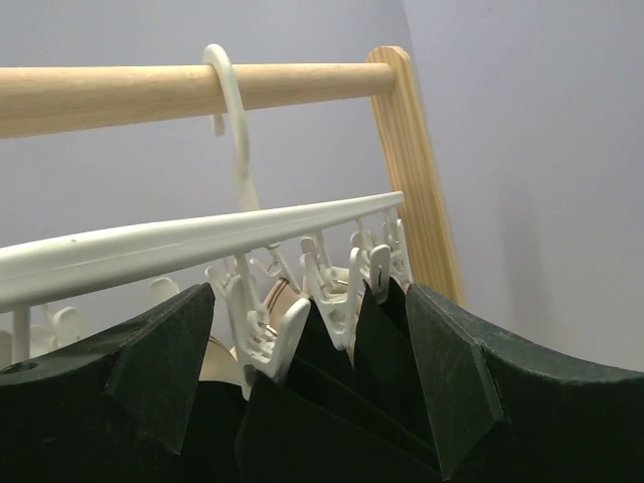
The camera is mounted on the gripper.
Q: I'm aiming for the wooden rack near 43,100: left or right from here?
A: left
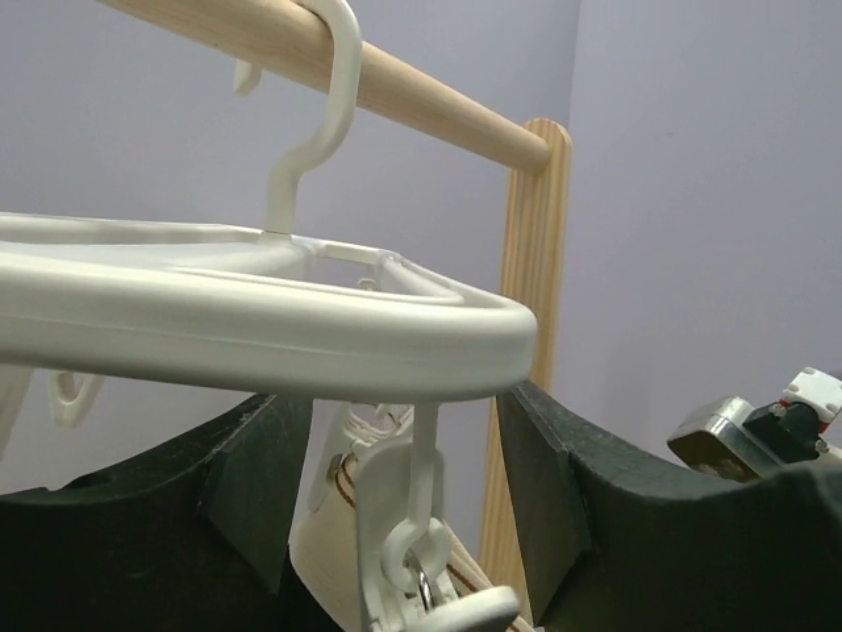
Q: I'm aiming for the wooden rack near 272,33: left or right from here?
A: left
